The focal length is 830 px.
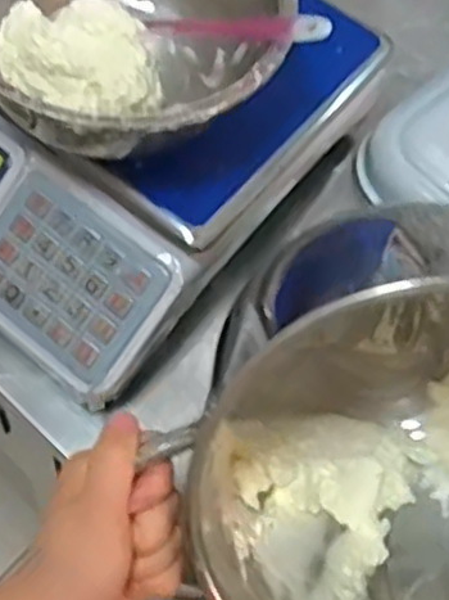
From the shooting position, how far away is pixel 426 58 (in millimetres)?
730

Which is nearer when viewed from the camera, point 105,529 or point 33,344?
point 105,529

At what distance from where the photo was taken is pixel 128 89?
504 millimetres

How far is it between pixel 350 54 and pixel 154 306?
0.224 m

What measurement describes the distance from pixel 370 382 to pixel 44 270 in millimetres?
230

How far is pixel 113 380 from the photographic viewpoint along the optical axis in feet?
1.727

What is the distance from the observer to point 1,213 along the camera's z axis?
542mm

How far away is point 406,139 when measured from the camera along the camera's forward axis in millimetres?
653

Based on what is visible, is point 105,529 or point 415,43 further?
point 415,43

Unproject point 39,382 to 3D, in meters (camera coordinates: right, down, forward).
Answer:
(-0.125, 0.055, 0.554)

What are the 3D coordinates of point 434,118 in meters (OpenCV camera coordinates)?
(0.162, -0.141, 0.657)

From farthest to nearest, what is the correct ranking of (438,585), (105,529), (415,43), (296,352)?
(415,43), (296,352), (438,585), (105,529)

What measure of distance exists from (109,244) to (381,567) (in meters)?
0.257

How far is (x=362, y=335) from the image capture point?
22.15 inches

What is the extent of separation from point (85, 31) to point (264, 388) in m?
0.261

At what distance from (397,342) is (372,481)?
9.2cm

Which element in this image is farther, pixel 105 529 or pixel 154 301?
pixel 154 301

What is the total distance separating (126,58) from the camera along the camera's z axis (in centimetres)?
51.2

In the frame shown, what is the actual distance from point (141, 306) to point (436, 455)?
0.214 m

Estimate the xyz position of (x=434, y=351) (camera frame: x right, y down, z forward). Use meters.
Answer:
(0.137, 0.033, 0.567)

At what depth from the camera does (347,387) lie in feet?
1.882

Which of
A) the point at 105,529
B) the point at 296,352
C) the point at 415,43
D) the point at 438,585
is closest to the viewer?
the point at 105,529

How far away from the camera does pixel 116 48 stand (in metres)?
0.516
